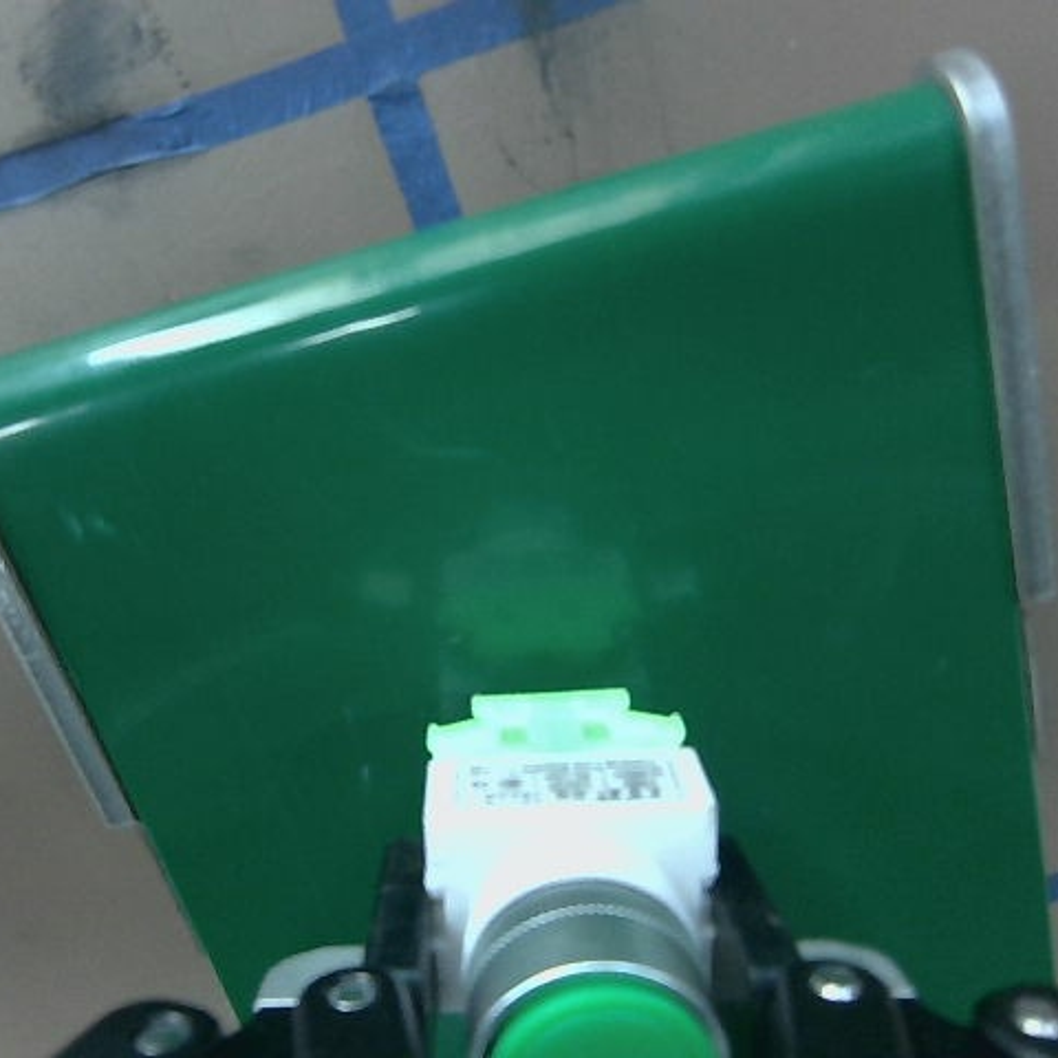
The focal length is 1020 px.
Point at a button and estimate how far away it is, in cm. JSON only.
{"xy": [571, 849], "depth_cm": 12.9}
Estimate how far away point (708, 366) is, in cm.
14.8
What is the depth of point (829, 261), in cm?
14.3
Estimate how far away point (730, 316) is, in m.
0.146
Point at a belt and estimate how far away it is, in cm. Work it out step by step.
Location: (651, 441)
Edge pixels: (91, 790), (1046, 505)
Apparent span = sqrt((1046 - 91)^2 + (790 - 505)^2) = 997 px
Actual span ≈ 15.9 cm
Distance = focal length * actual span / apparent span = 1020 * 15.9 / 997 = 16.3 cm
